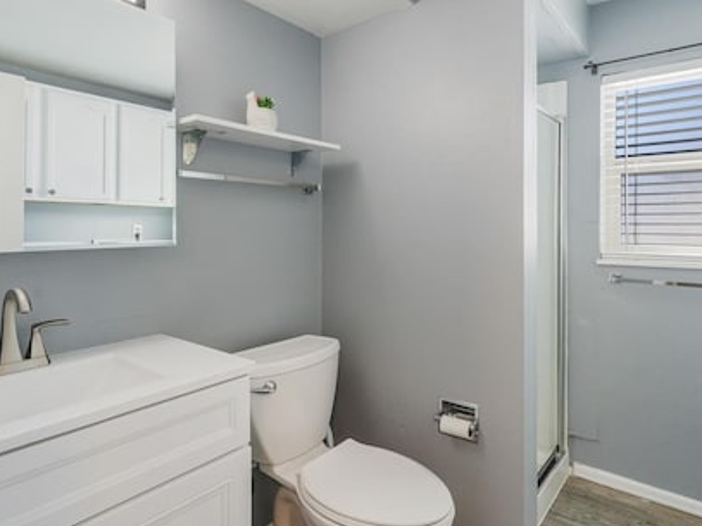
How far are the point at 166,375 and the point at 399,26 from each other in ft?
4.99

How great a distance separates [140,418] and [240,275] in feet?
2.58

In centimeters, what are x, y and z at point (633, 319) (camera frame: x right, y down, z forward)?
(138, 27, 207)

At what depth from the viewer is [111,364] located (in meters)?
1.36

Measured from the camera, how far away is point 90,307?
1.41m

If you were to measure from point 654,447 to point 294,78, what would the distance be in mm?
2396

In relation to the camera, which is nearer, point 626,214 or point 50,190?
point 50,190

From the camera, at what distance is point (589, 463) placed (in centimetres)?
227

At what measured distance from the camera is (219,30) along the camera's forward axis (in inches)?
64.6

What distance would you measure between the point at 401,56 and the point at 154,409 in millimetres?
1500

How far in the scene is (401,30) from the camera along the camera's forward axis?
5.65 feet

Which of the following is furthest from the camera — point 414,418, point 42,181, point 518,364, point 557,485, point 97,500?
point 557,485

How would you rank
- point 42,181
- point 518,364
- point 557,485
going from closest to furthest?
point 42,181, point 518,364, point 557,485

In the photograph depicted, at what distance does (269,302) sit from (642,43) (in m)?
2.12

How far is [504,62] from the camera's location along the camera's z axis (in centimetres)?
143

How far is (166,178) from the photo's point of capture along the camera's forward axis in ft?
4.93

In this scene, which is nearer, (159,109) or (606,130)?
(159,109)

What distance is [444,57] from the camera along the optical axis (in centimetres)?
159

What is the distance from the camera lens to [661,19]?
189cm

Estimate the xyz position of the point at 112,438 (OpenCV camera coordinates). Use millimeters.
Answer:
(-508, 374, 1021)

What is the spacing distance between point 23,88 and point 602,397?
2623 millimetres

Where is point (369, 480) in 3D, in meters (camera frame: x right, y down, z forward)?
(0.07, 0.68, 1.45)

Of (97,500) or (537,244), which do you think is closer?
(97,500)
